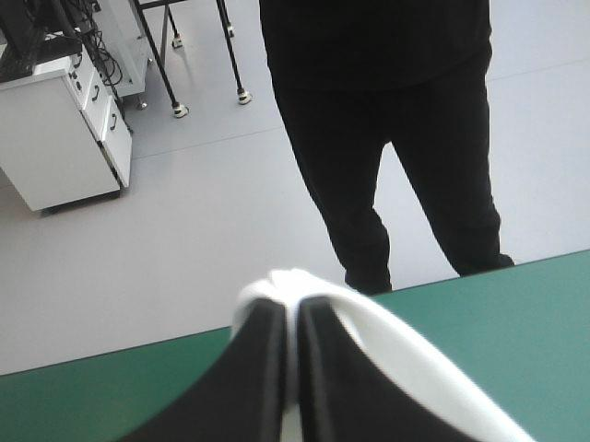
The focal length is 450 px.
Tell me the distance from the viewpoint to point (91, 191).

around 211.0 cm

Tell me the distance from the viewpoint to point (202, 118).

around 265.8 cm

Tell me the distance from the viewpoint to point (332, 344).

around 8.6 cm

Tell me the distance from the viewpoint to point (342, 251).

around 120.4 cm

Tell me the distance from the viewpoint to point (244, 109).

around 266.3 cm

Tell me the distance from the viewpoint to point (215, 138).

around 246.7 cm

